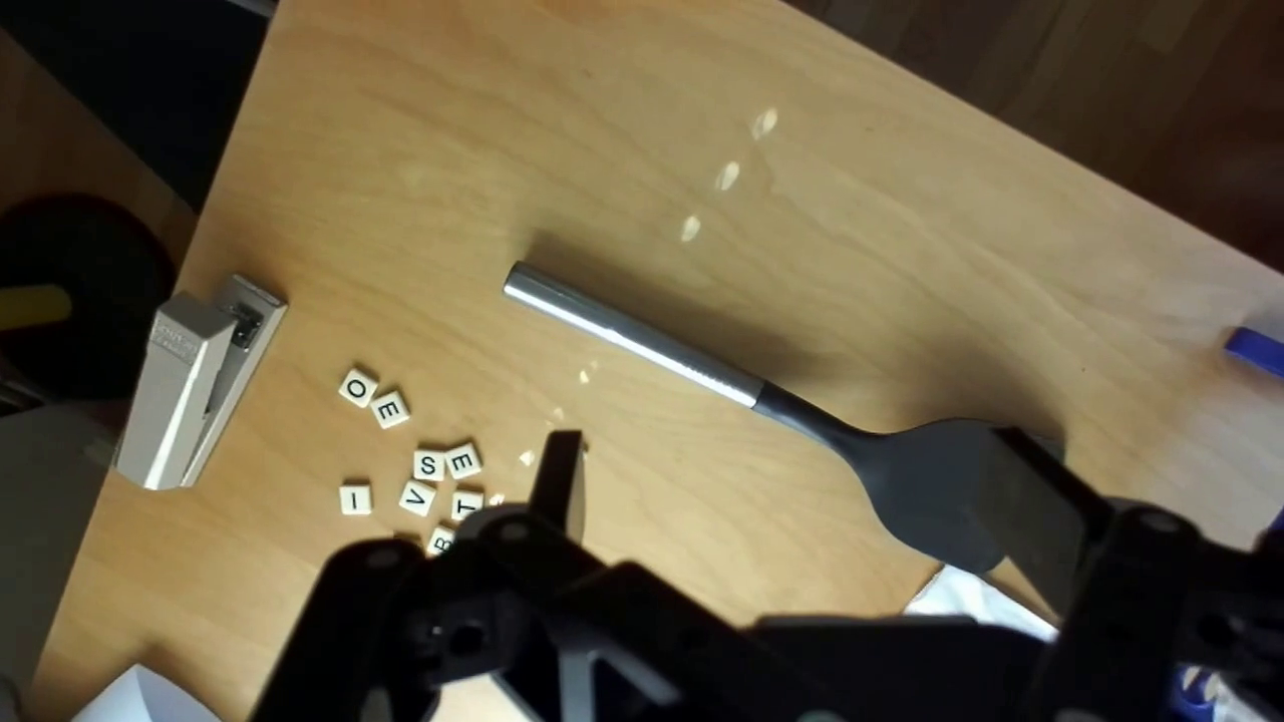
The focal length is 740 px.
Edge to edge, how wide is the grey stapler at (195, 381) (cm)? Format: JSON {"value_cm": 6.0}
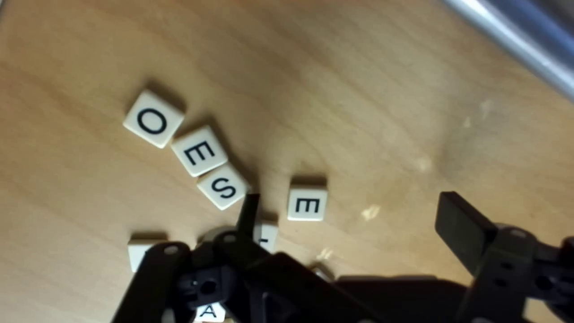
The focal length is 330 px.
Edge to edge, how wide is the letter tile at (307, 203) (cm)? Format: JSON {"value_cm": 1.9}
